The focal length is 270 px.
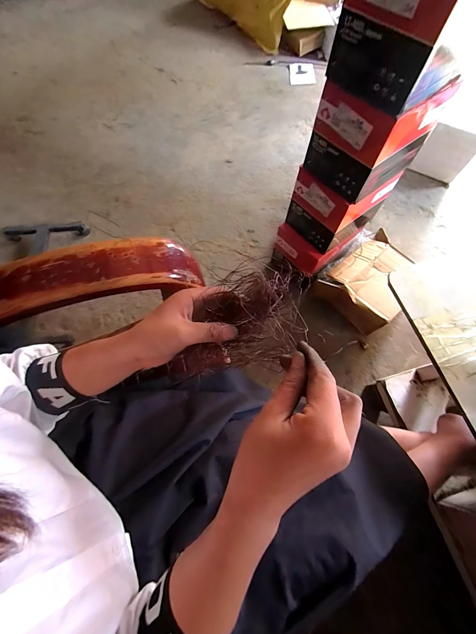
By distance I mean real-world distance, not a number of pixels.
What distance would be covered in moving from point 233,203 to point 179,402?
0.973 metres

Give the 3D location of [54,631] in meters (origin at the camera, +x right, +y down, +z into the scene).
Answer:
(-0.137, 0.235, 0.203)

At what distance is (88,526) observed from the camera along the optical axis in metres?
0.282

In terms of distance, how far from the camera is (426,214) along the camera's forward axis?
3.863 ft

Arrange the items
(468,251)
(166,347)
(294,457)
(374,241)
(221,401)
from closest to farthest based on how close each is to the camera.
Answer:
(294,457) → (166,347) → (221,401) → (374,241) → (468,251)

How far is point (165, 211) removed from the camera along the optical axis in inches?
47.46

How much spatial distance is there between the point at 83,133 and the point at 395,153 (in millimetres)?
1489

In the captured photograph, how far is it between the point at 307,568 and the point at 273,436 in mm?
336

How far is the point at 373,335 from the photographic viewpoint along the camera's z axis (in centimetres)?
97.0

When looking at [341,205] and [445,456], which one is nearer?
[445,456]

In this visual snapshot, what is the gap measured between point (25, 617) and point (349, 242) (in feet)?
3.491

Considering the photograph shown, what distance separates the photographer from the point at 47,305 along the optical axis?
0.402 m

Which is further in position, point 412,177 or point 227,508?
point 412,177

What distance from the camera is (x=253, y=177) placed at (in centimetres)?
128.3

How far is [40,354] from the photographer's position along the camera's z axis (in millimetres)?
350

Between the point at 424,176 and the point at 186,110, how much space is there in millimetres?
1244

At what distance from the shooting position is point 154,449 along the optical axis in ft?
1.424

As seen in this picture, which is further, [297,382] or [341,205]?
[341,205]

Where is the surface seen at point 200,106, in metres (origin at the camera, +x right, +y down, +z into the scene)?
(-0.203, -1.145, 1.486)

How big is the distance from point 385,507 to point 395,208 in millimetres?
1145

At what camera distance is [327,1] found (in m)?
1.525

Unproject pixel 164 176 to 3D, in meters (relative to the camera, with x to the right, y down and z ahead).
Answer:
(-0.343, -0.654, 1.266)

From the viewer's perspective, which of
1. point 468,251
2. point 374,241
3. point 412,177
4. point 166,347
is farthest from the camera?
point 412,177
